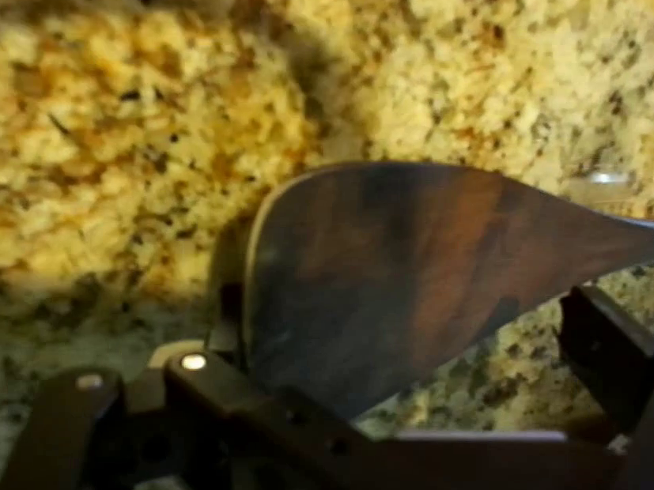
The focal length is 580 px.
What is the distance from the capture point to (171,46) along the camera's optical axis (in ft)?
0.423

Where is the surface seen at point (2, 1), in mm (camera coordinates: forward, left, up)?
(114, 64, 48)

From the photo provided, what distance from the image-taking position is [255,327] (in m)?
0.146

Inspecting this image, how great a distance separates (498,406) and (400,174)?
10.8 cm

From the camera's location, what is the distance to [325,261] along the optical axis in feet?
0.496

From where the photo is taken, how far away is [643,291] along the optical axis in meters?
0.222

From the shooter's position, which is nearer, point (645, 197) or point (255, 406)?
point (255, 406)

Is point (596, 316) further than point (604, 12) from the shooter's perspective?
No

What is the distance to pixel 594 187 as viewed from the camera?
0.194 metres

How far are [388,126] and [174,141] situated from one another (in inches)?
2.24

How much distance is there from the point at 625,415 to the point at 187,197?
114mm

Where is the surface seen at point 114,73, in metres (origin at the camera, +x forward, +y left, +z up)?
(0.126, 0.047, 0.038)

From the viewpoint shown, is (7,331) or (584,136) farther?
(584,136)

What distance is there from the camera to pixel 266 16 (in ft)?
0.443

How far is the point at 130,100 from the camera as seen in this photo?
129 mm

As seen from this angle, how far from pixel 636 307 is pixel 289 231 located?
0.151m

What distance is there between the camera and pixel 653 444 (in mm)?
85
